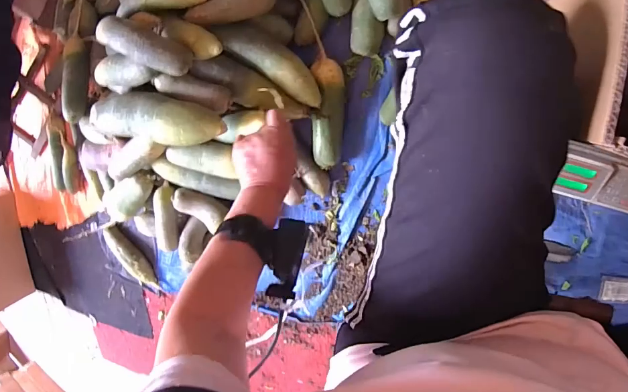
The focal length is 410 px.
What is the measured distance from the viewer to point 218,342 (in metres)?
0.337

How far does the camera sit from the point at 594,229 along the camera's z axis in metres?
0.604

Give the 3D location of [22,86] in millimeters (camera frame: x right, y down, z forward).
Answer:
(-769, -272, 843)

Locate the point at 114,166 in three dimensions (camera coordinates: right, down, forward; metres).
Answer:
(-0.386, -0.055, 0.727)

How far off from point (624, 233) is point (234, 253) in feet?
2.164

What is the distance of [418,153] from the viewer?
0.261m

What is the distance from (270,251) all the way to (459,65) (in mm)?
305

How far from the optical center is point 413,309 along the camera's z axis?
0.318 meters

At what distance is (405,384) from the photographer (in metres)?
0.223

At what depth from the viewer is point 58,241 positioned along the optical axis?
1039 millimetres

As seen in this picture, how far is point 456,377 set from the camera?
221mm

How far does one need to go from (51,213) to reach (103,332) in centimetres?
37.3

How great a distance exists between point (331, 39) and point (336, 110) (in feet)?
0.413

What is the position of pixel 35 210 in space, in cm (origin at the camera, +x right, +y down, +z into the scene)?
(-84.1, 3.9, 102.7)

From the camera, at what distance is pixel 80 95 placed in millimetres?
712

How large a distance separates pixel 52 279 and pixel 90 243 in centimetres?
28.6

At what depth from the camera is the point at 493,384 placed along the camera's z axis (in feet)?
0.708
